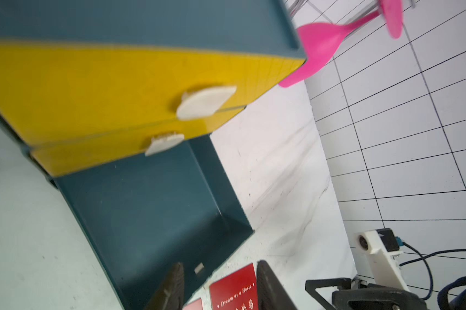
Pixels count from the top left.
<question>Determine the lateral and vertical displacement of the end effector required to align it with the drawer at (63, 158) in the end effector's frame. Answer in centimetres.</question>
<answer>Move the gripper 10.5 centimetres left and 3.4 centimetres up.</answer>
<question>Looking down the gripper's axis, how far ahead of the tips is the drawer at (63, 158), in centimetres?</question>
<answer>About 5.3 centimetres, forward only.</answer>
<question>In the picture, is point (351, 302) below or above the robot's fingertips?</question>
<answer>Point (351, 302) appears below the robot's fingertips in the picture.</answer>
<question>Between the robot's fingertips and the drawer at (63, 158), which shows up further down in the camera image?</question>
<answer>The robot's fingertips are further down in the camera image.</answer>
